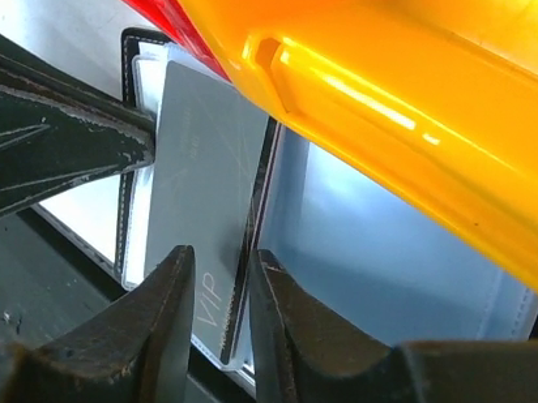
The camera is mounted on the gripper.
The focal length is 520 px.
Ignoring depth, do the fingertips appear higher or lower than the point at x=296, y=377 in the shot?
higher
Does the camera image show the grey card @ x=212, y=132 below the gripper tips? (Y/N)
N
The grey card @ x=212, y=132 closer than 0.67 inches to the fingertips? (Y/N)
N
